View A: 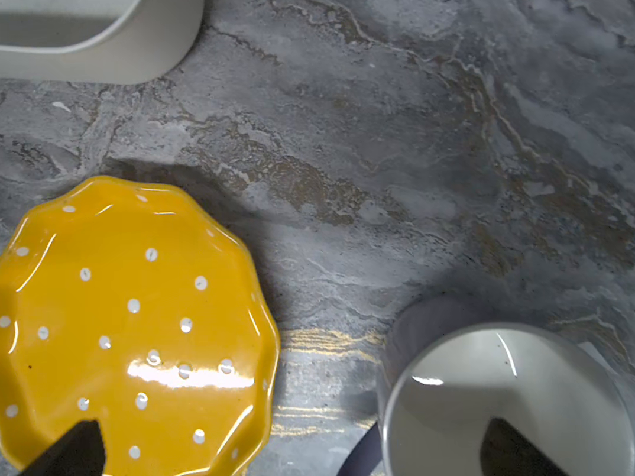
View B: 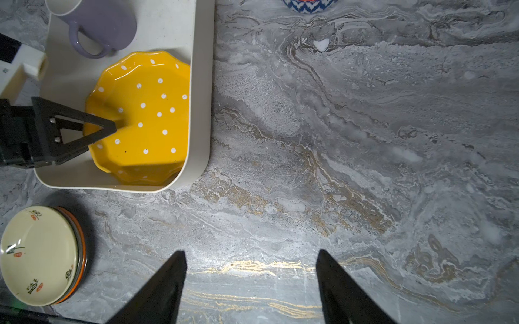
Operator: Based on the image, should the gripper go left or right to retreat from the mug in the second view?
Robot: right
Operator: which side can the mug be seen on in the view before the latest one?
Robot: right
